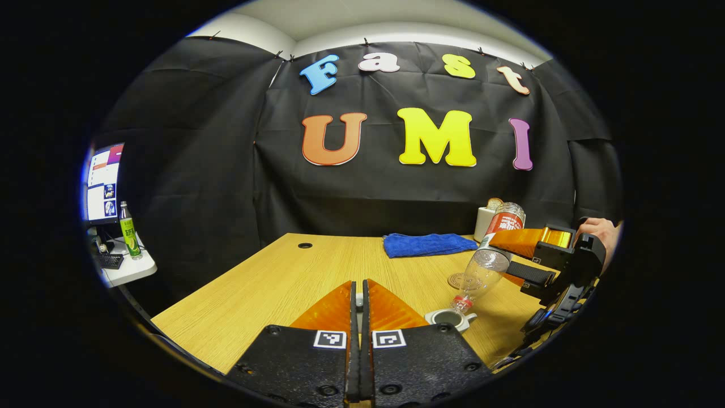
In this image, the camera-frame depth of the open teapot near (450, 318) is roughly 7.0in.
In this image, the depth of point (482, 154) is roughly 24.9in.
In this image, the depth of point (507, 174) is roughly 24.0in.
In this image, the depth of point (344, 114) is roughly 29.7in.
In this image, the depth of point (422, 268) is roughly 17.9in.
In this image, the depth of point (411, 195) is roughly 28.1in.
